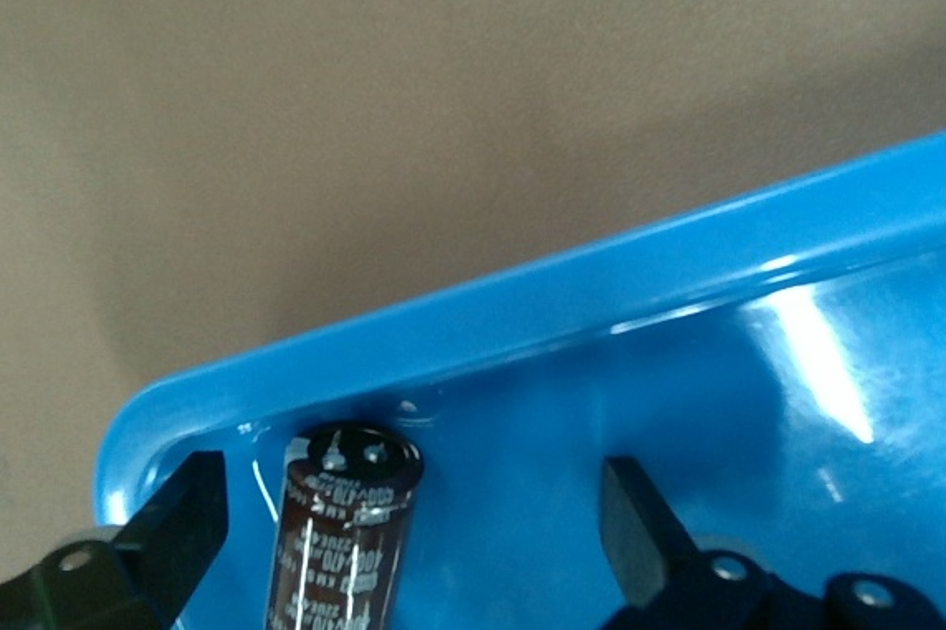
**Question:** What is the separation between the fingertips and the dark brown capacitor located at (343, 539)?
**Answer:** Something like 39 mm.

